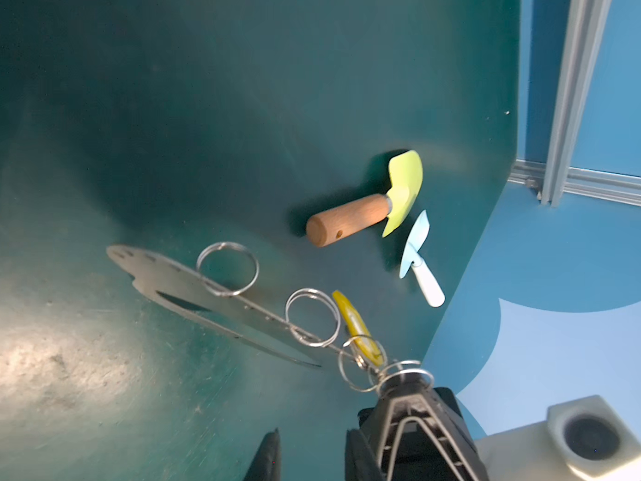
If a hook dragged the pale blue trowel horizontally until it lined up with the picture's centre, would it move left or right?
Left.
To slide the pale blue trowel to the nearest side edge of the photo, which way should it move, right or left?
Right.
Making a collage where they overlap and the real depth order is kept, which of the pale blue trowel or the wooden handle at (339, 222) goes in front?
The wooden handle.
